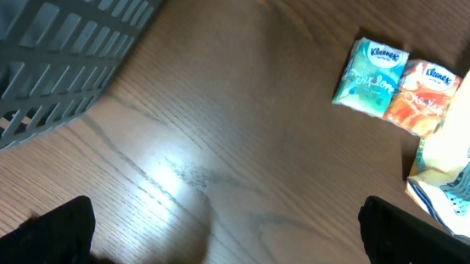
The gripper tips — how far from the teal packet (mm)? Reply in plain English.
254 mm, roughly.

